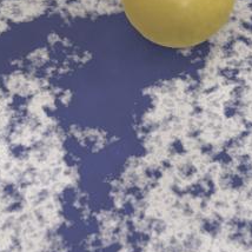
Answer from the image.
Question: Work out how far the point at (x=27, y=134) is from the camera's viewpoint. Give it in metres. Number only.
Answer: 0.23

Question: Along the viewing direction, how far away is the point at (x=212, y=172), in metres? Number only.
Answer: 0.22

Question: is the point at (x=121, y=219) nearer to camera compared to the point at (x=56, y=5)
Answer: yes

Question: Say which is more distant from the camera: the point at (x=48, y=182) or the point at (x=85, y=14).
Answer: point at (x=85, y=14)

